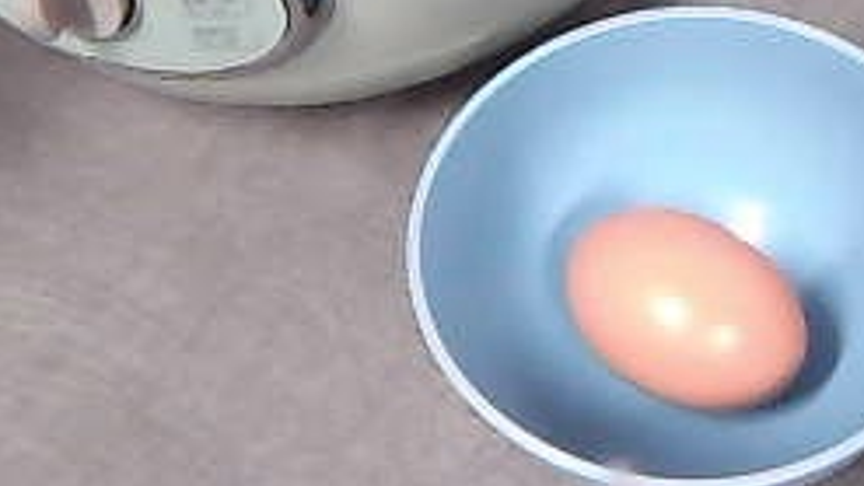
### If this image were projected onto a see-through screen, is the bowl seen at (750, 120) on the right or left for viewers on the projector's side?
Right.

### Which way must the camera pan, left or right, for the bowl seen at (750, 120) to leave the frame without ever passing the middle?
Left.

